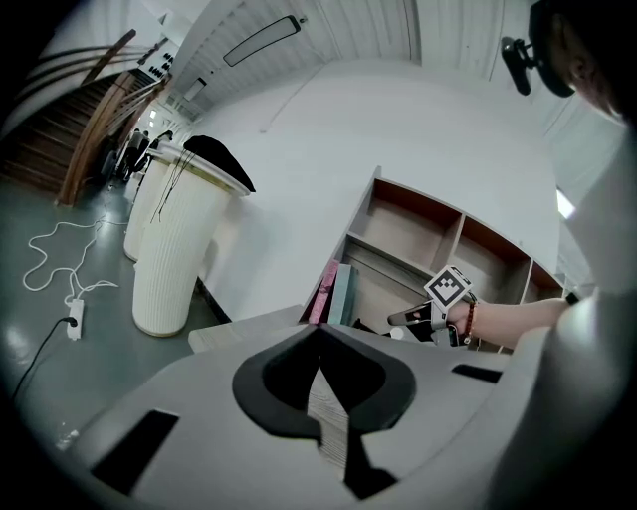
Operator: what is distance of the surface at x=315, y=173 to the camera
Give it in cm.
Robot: 69.6
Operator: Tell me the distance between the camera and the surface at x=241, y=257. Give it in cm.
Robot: 79.1
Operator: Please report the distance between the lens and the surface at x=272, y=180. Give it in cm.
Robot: 80.2
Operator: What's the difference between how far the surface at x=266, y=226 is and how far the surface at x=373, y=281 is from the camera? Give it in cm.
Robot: 23.2
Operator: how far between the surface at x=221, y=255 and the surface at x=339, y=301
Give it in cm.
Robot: 83.1
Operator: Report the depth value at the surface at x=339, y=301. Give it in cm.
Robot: 39.2
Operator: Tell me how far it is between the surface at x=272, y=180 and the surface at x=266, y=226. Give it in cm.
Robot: 28.4
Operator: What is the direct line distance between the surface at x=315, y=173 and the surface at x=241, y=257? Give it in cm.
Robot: 59.6
